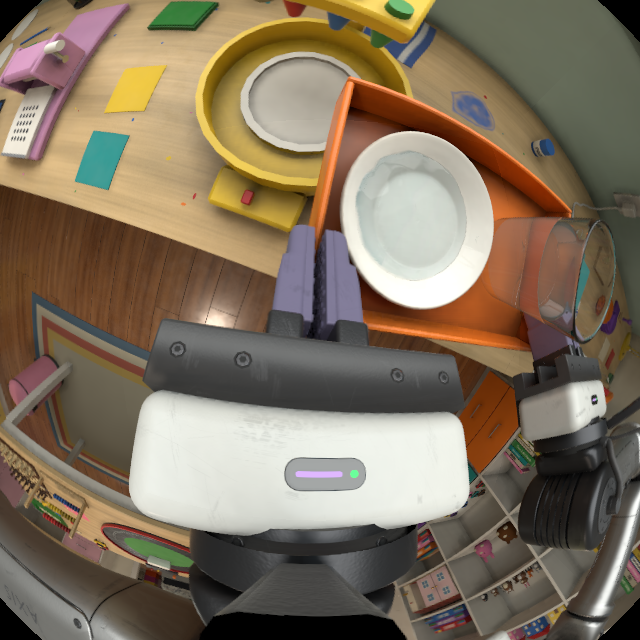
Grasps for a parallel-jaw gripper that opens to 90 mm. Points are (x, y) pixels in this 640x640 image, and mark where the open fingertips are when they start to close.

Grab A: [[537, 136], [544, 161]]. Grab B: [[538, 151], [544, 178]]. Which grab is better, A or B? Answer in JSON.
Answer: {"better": "A", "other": "finger_hits_object"}

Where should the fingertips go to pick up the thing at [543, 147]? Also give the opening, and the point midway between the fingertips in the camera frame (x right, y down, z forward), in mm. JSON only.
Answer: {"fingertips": [[534, 135], [542, 161]], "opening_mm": 56, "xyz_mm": [435, -341, 290]}

